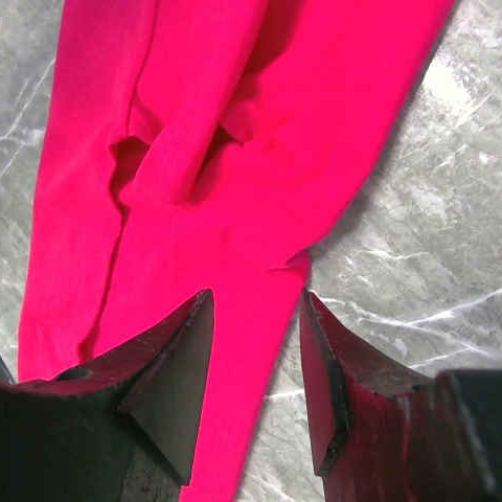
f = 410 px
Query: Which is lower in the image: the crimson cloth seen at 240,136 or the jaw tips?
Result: The jaw tips.
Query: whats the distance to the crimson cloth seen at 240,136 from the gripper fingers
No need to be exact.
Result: 4 in.
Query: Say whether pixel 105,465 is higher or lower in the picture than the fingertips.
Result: Lower.
